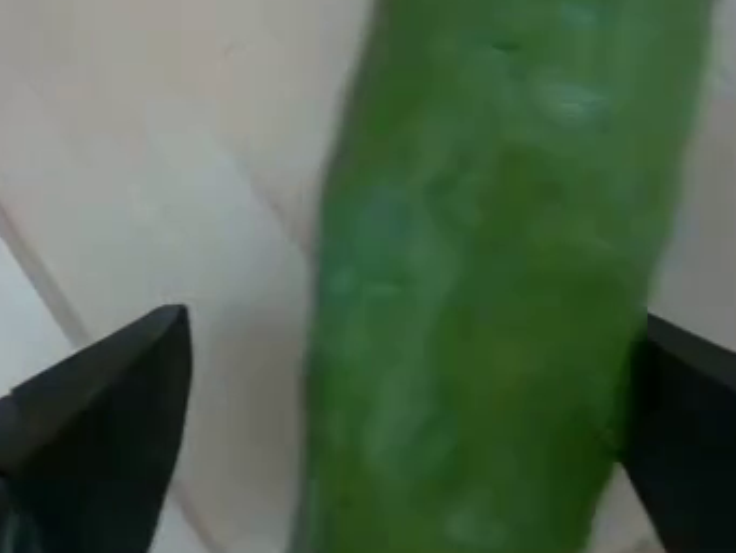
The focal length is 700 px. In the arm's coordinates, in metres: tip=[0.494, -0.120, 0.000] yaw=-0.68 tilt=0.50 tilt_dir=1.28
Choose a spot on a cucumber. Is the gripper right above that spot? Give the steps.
Cucumber: pixel (514, 212)
Going straight down, the gripper lands at: (391, 341)
Gap right in the picture ≈ 0.018 m
Gap up in the picture ≈ 0.017 m
Picture right, in the arm's axes = (cos(yaw), sin(yaw)) = (cos(-0.68), sin(-0.68)) = (0.778, -0.629)
Picture up, in the arm's axes = (-sin(yaw), cos(yaw)) = (0.629, 0.778)
Move = gap right · picture right + gap up · picture up = 0.018 · (0.778, -0.629) + 0.017 · (0.629, 0.778) = (0.025, 0.002) m
Target = tip + move = (0.494, -0.120) + (0.025, 0.002) = (0.519, -0.118) m
Length of the move = √(0.025² + 0.002²) = 0.025 m
Lined up (within 0.02 m)? 0.025 ≥ 0.02, so no
